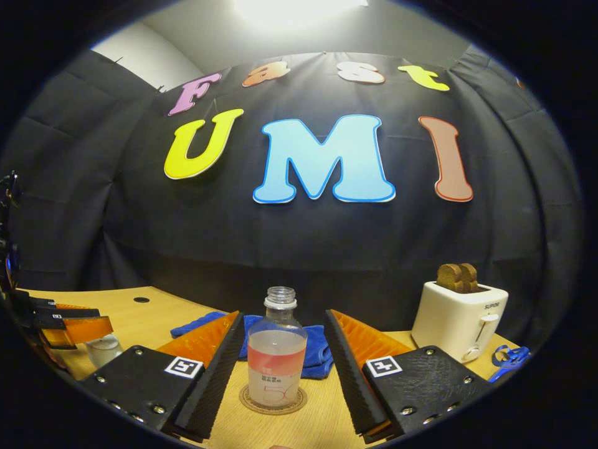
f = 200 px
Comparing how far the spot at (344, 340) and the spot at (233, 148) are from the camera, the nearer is the spot at (344, 340).
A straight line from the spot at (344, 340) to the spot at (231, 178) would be 505 mm long.
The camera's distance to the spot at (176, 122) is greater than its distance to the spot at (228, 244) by 104 mm.
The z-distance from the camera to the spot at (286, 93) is 520 mm.
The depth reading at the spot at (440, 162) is 395 mm.
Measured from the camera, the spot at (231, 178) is 501 mm away.
